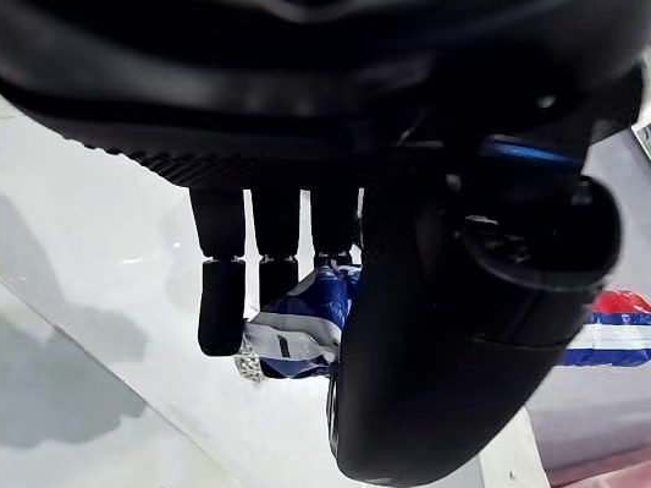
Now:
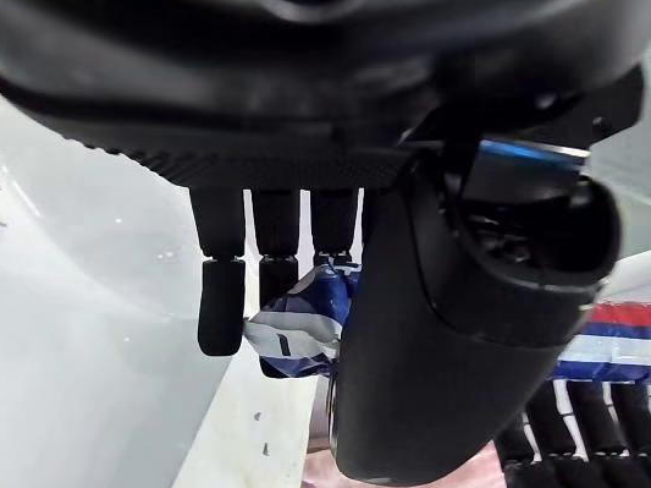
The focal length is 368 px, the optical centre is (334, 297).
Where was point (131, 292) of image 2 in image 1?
hidden
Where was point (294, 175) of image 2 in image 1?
on the gripper
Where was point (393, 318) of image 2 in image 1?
on the gripper
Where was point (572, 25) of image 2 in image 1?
on the gripper
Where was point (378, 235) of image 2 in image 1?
on the gripper
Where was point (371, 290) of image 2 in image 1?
on the gripper
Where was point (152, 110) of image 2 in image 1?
on the gripper
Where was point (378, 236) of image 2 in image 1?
on the gripper
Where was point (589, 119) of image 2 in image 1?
on the gripper
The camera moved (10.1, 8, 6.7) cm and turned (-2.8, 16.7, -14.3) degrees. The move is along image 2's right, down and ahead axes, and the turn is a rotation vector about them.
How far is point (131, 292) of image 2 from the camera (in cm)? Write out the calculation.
Match in image 1: hidden, so can't triangulate
Estimated depth ≈ 40.1 cm
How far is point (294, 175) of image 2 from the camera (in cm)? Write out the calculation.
Match in image 1: it moves with the camera, so can't triangulate
Estimated depth ≈ 7.5 cm
